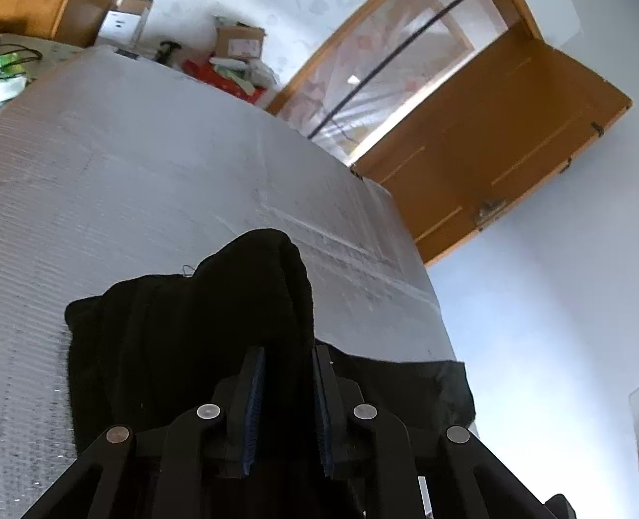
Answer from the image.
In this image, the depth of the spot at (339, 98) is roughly 67 inches.
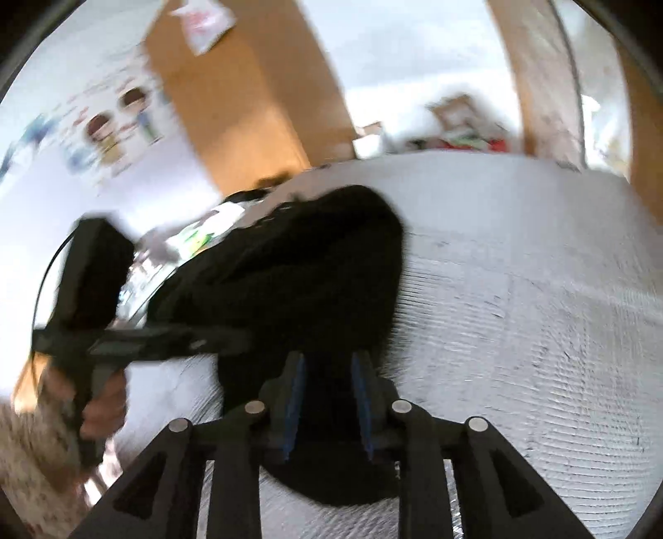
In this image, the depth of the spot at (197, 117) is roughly 42 inches.
